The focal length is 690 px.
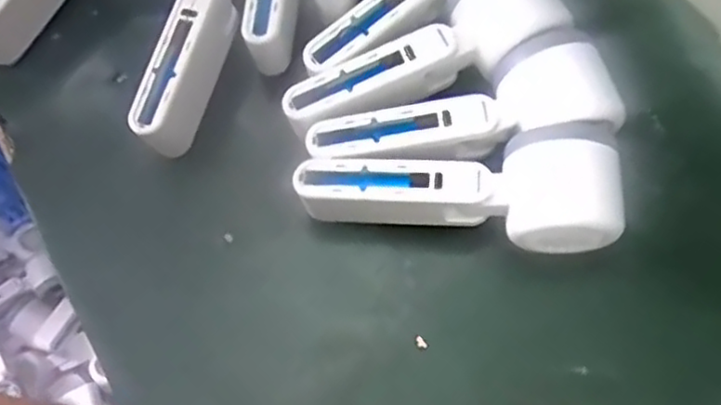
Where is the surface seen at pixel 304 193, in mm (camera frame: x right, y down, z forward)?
(-30, -5, 365)

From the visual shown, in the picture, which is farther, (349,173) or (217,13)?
(217,13)

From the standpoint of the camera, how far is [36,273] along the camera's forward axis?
91.1cm

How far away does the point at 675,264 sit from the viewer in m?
0.378

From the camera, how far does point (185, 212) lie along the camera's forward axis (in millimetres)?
405

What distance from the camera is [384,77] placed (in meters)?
0.379

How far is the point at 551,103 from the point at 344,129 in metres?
0.109

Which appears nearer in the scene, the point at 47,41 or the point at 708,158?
the point at 708,158

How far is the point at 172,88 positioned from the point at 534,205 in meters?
0.206

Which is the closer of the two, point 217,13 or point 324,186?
point 324,186

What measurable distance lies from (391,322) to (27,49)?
0.289 m

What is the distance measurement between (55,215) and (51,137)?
0.051m

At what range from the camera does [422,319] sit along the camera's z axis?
372 millimetres

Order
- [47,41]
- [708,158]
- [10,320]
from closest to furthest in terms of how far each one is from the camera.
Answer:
[708,158]
[47,41]
[10,320]

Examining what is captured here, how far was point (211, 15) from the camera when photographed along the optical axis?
0.400 meters

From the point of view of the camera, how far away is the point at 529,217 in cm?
34.6

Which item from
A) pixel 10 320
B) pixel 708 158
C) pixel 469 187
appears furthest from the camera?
pixel 10 320

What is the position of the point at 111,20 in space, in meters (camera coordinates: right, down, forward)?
(-0.162, -0.118, 0.452)

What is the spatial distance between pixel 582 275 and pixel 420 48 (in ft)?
0.499

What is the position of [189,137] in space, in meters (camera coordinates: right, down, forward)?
(-0.099, -0.038, 0.402)

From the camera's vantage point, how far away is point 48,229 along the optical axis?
0.405 meters

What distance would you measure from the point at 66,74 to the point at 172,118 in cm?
10.3

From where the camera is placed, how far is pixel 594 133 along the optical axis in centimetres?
36.6
